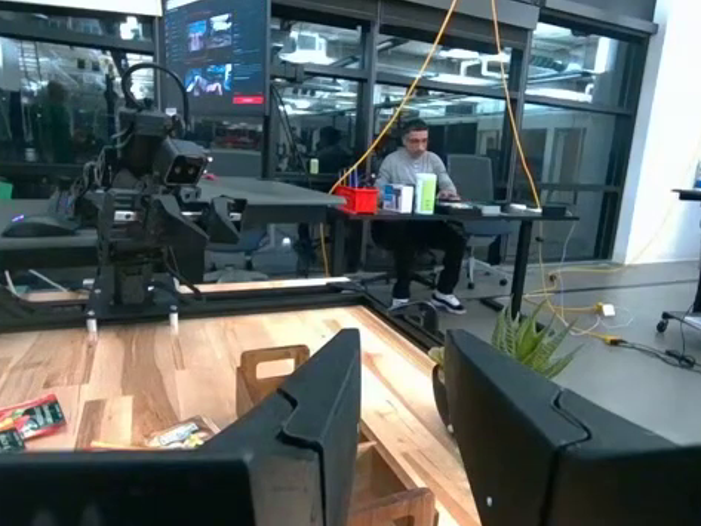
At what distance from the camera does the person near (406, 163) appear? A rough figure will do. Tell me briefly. About 114 inches.
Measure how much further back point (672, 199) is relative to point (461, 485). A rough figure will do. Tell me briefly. 176 inches, approximately.
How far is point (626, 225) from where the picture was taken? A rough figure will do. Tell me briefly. Somewhere near 193 inches.
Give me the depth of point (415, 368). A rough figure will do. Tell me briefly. Roughly 24 inches.
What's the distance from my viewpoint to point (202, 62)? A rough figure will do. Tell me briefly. Maybe 49 inches.
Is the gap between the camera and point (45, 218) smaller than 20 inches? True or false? false
